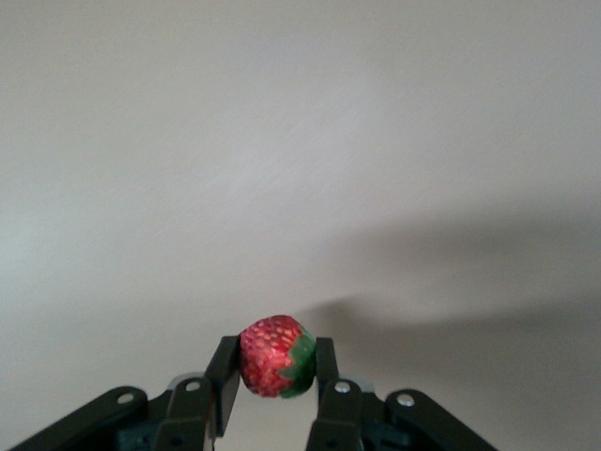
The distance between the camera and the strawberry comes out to 5.6in.
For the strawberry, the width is 1.2in.
